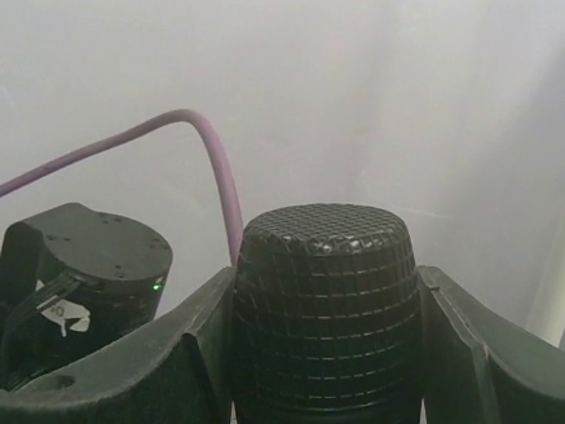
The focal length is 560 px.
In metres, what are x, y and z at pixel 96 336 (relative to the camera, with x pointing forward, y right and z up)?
(0.248, -0.078, -0.053)

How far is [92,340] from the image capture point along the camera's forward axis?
0.248 meters

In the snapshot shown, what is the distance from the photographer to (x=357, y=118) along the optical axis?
66.1 centimetres

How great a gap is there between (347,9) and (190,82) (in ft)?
0.622

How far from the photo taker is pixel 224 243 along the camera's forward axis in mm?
686

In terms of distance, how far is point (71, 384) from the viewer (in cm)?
7.4

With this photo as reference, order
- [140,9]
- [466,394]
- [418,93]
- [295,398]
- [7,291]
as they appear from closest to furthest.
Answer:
[466,394] < [295,398] < [7,291] < [140,9] < [418,93]

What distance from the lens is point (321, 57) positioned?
2.058 ft

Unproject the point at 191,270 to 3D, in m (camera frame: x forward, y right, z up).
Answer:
(0.691, -0.107, -0.071)

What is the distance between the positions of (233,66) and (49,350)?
1.388 feet

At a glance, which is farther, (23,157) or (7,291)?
(23,157)

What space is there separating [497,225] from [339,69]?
31.7 cm

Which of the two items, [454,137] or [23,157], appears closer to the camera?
[23,157]

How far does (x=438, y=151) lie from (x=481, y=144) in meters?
0.060

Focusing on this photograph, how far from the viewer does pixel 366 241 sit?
0.112 meters

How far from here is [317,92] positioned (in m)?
0.642

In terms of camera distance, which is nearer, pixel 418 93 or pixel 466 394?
pixel 466 394

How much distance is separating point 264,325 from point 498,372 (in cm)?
5.1

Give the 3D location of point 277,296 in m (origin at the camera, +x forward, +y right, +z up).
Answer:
(0.111, -0.001, -0.017)

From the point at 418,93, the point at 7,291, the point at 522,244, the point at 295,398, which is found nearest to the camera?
the point at 295,398

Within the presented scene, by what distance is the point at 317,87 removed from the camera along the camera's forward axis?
2.097 feet

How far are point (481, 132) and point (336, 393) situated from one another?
25.74 inches

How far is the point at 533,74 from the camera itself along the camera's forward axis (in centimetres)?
68.3
